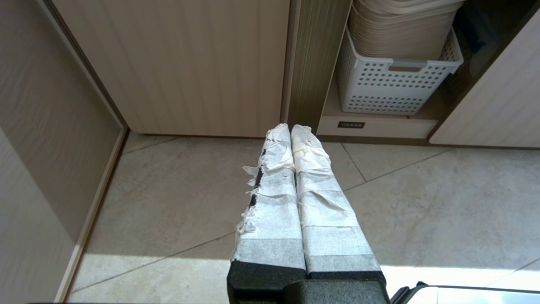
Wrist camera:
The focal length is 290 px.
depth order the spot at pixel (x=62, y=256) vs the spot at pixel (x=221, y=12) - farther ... The spot at pixel (x=62, y=256)
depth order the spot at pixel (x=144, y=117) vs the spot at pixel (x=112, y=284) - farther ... The spot at pixel (x=144, y=117)
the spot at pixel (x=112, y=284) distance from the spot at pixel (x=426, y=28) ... 91.7 centimetres
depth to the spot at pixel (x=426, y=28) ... 65.9 centimetres
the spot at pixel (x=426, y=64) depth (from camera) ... 69.1 centimetres
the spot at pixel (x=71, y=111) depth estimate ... 63.5 centimetres
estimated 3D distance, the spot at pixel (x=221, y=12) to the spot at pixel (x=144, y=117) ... 39.3 centimetres
